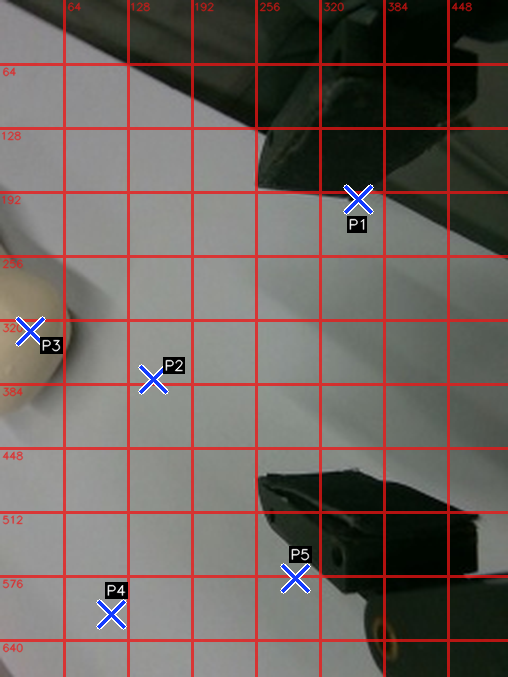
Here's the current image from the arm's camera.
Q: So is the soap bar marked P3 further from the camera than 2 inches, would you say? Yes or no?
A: yes
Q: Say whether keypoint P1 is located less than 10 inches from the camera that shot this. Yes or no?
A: yes
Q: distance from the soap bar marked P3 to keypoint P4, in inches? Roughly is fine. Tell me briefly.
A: 4 inches
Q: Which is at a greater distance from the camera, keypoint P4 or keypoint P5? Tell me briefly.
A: Keypoint P4.
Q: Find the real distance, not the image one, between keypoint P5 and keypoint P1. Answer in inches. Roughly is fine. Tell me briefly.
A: 4 inches
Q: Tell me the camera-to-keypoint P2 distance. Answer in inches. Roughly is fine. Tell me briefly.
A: About 6 inches from the camera.
